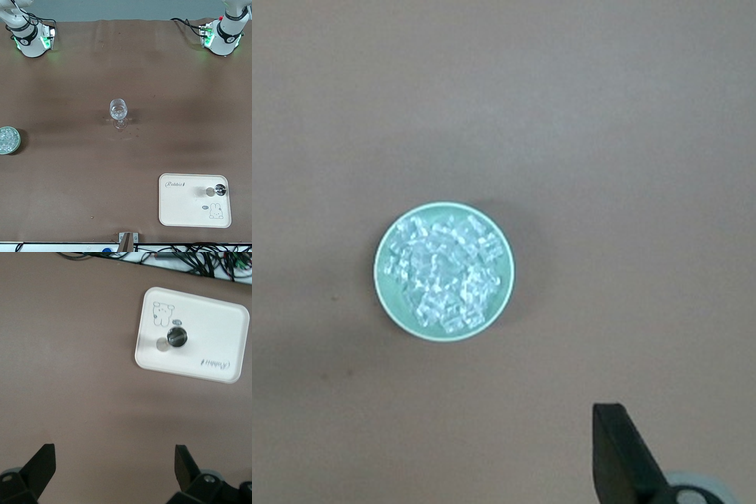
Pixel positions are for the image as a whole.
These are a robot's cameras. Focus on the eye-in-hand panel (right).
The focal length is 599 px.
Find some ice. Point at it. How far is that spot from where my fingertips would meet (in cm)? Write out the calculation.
Where the fingertips would meet: pixel (418, 417), depth ~ 16.4 cm
Ice: pixel (447, 272), depth ~ 58.9 cm
Forward = object depth - fingertip depth = 58.9 - 16.4 = 42.5 cm
Right of the fingertips ~ 0.0 cm
Down from the fingertips ~ 1.2 cm
Total distance = sqrt(forward**2 + right**2 + down**2) = sqrt(42.5**2 + 0.0**2 + 1.2**2) = 42.5 cm
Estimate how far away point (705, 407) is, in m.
0.64
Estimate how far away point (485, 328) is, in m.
0.63
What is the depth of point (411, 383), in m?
0.63
